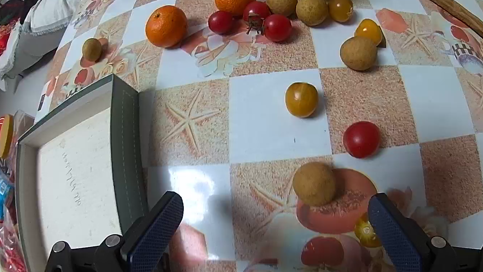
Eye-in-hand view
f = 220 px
<question>Cropping slivers off the image's upper edge, which object is lost sooner, the longan or the red tomato at 361,139? Return JSON.</question>
<answer>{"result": "the red tomato"}</answer>
<question>Dragging the grey-rimmed box at 124,143 to the right in the image: away from the centre or toward the centre? Return JSON.</question>
<answer>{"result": "toward the centre"}</answer>
